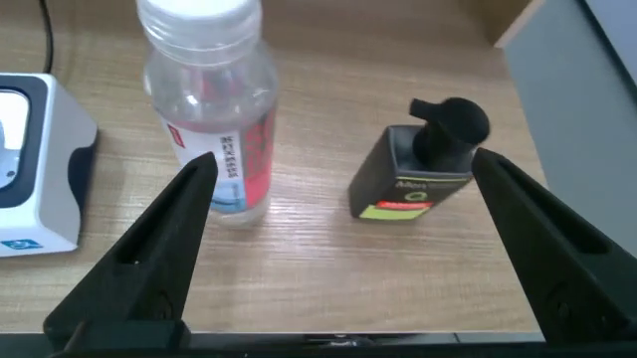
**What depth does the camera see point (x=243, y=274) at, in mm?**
Its depth is about 246 mm.

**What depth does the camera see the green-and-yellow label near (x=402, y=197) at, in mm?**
Its depth is about 218 mm.

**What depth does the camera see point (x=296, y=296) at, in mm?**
Its depth is about 247 mm.

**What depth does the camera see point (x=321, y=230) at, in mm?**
Its depth is about 271 mm.

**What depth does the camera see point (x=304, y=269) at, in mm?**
Its depth is about 256 mm.

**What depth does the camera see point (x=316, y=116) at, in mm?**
Its depth is about 317 mm.

